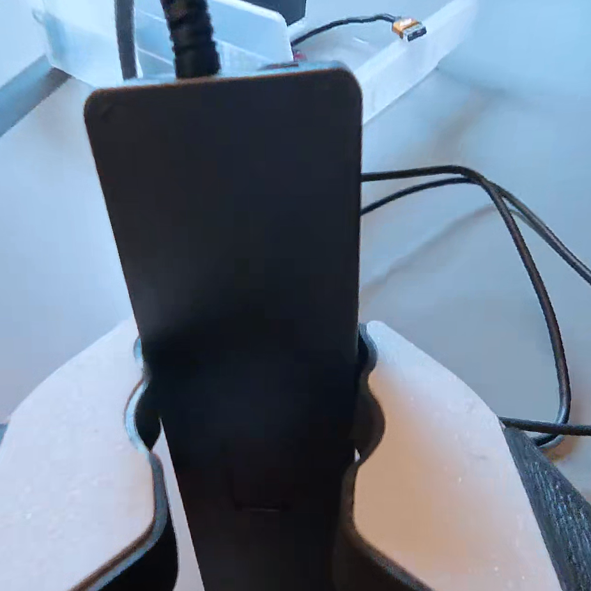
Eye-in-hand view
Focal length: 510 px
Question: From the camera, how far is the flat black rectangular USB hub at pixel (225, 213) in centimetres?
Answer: 9.2 cm

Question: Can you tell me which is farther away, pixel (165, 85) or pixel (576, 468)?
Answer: Pixel (576, 468)

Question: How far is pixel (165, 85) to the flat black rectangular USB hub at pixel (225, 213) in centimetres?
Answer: 2.2 cm

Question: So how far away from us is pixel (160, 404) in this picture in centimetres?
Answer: 11.0 cm

